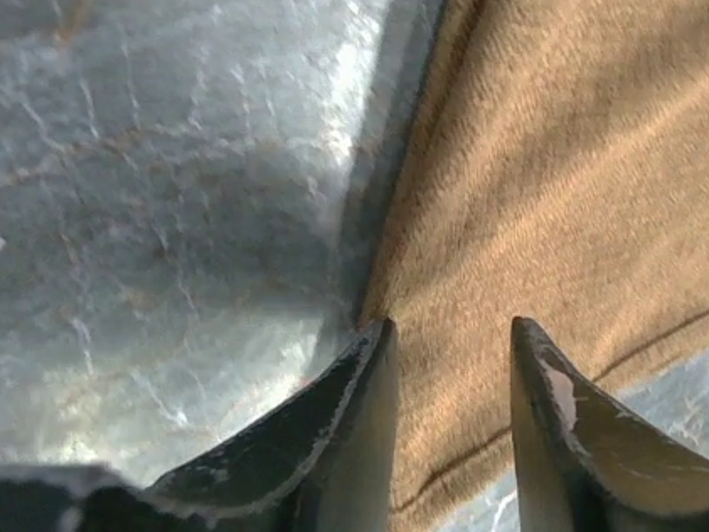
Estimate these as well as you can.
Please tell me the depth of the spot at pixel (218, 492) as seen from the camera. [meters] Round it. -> 0.07 meters.
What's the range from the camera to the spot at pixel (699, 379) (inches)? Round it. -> 12 inches.
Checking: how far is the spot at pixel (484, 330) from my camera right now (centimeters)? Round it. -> 18 centimeters.
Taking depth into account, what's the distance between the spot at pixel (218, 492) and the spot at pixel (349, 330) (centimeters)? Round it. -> 9 centimeters.
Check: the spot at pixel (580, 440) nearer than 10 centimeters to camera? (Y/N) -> Y.
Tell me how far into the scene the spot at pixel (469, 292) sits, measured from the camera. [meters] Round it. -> 0.17 meters.
